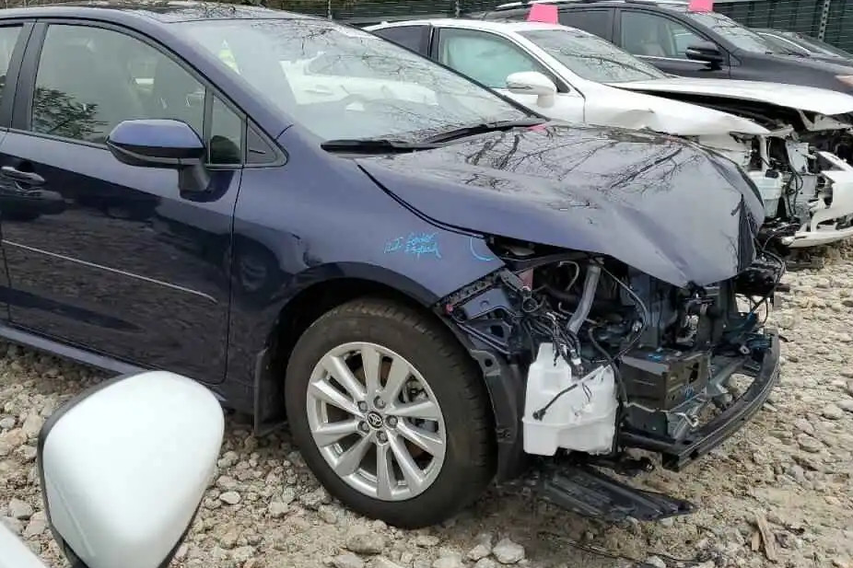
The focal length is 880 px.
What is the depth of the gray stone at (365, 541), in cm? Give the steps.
Opposite edges: (345, 543), (384, 543)
Real span ≈ 12.0 cm
Span in pixels = 384 − 345 = 39 px
Distance from the camera = focal length × real span ÷ span in pixels = 880 × 12.0 ÷ 39 = 270.8 cm
